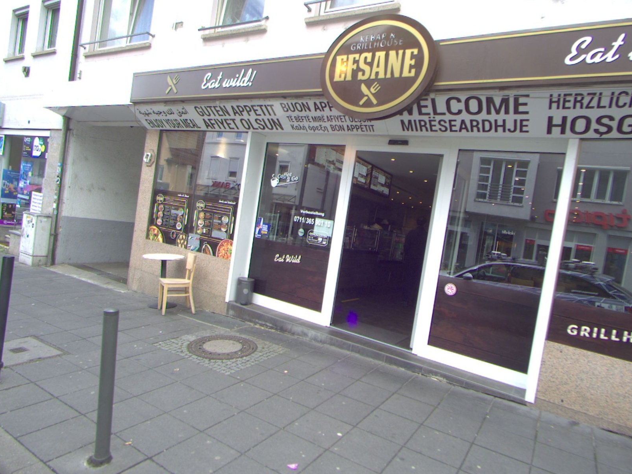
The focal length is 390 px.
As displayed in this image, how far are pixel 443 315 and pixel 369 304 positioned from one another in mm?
2833

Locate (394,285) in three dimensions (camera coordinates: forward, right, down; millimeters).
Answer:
(10148, 2068, 1242)

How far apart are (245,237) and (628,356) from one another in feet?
15.5

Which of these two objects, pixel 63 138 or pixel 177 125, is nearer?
pixel 177 125

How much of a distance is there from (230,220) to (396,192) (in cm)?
600

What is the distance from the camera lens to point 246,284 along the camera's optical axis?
5730 mm

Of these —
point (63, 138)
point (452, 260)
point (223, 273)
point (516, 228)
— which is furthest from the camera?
point (516, 228)

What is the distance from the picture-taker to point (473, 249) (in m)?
8.91

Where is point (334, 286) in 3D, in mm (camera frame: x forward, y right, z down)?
(5182, 253, 633)

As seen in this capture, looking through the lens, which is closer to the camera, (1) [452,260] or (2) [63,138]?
(1) [452,260]

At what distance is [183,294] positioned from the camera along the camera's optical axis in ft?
20.8

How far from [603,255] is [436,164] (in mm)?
8485

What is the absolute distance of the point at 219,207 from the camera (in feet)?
19.7

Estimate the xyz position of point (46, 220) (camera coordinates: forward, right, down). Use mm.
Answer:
(8716, -5788, -331)

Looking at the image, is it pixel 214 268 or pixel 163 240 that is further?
pixel 163 240

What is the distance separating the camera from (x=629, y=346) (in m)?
3.21

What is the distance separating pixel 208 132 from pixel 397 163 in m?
3.28

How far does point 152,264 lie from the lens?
685cm

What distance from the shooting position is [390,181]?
831 cm

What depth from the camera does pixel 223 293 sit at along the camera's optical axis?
5.86 metres

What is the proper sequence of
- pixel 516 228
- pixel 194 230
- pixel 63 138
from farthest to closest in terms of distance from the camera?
pixel 516 228 → pixel 63 138 → pixel 194 230

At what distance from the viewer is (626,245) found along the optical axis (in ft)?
36.5

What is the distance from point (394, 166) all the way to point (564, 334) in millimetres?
4556
